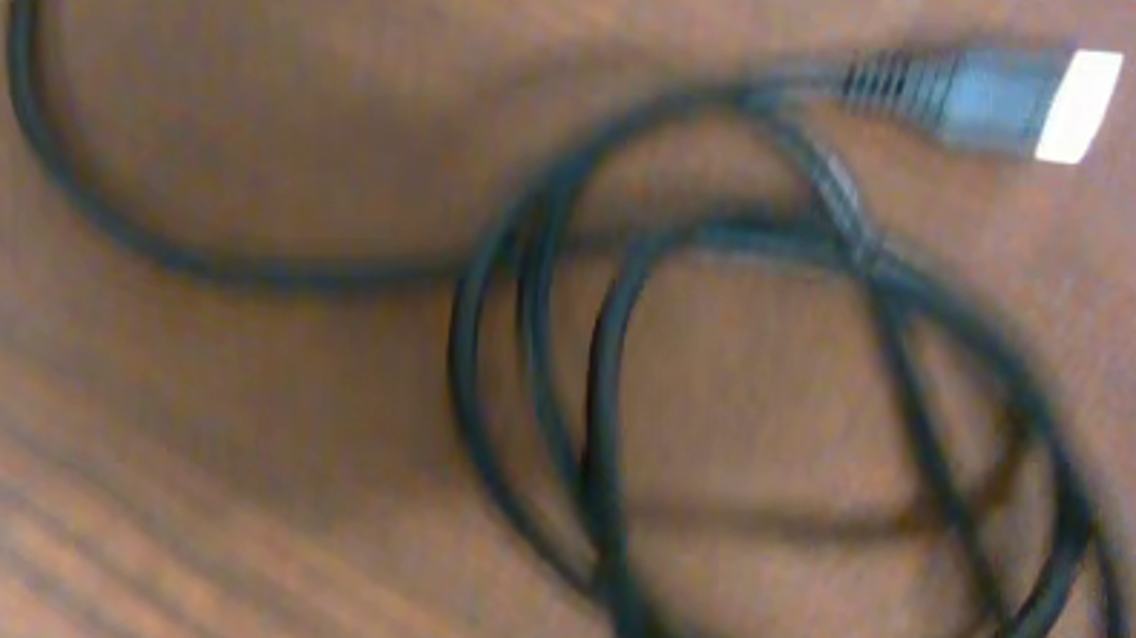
Can you estimate how long the plug is?
1: 40 millimetres 2: 91 millimetres 3: 60 millimetres 4: 26 millimetres
3

To grasp the plug, what opening width is needed?
1: 51 millimetres 2: 24 millimetres
2

